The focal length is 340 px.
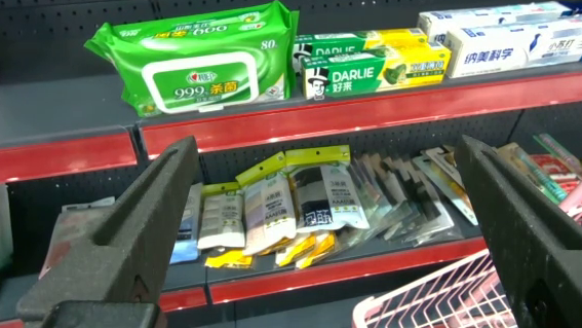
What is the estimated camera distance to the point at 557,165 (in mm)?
1034

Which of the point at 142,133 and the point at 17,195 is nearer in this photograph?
the point at 142,133

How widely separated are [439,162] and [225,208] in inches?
26.52

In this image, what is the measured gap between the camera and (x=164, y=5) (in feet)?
1.91

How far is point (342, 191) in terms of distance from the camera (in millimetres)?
840

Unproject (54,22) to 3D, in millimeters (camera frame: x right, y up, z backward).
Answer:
(-400, 241, -573)

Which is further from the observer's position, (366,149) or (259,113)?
(366,149)

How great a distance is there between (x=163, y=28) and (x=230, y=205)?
0.52m

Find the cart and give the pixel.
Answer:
[434,303]

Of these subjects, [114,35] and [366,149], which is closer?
[114,35]

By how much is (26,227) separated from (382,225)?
876 millimetres

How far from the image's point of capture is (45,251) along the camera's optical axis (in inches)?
30.12

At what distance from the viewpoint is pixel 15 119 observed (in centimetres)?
43.2

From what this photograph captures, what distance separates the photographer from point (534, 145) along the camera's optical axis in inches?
42.45

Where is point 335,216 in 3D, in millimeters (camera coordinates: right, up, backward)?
(107, -123, -794)

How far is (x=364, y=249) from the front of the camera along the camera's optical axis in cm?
89.5

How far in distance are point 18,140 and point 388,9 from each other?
2.103ft

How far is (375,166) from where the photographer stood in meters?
0.99
